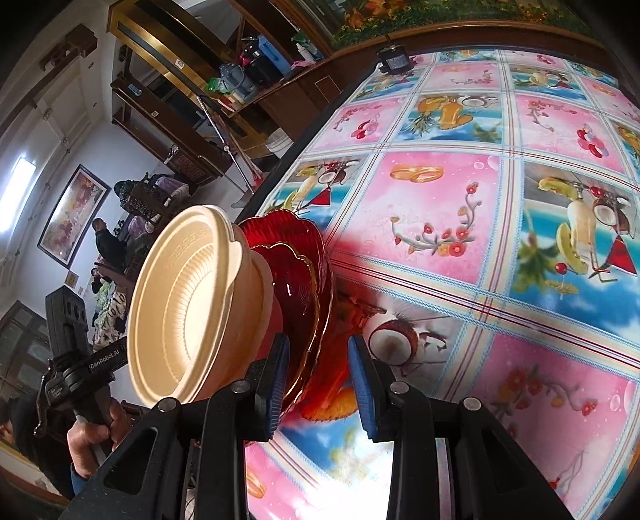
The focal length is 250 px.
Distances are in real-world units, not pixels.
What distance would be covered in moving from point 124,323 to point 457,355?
470.5cm

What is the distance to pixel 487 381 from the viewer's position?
0.101 m

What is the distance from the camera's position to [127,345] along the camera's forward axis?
158 millimetres

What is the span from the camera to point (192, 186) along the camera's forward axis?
140.77 inches

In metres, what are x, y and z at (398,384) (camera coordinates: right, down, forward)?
(0.029, 0.038, 0.078)

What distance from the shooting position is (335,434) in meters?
0.133

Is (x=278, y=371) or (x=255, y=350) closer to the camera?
(x=278, y=371)

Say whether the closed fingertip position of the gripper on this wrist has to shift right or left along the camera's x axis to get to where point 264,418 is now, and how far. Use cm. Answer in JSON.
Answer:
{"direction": "left", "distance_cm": 1.8}

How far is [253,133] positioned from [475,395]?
226.1cm

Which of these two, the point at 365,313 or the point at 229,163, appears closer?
the point at 365,313

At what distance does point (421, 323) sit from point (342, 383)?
64 mm

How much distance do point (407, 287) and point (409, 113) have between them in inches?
9.75

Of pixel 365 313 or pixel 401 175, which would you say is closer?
pixel 365 313

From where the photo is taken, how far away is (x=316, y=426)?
14.2cm

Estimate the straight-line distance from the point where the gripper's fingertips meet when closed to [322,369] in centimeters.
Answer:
4.5

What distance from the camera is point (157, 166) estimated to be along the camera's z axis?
3.610 metres

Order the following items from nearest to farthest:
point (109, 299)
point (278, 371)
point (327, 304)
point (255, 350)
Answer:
point (278, 371), point (255, 350), point (327, 304), point (109, 299)

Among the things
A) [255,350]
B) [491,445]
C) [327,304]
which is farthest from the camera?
[327,304]

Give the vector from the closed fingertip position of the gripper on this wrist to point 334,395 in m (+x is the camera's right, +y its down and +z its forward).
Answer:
(0.011, 0.042, 0.020)

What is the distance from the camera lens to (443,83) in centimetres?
24.5

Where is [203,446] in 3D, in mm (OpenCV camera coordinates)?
(-30, 45, 48)

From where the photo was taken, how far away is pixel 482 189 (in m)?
0.152

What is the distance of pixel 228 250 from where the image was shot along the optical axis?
12.3 cm

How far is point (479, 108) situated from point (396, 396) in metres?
0.310

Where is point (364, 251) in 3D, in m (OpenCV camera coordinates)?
(0.038, -0.020, 0.193)

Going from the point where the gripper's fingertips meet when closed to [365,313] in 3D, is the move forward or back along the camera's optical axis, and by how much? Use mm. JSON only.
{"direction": "forward", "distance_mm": 37}

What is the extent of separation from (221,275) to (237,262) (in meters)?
0.010
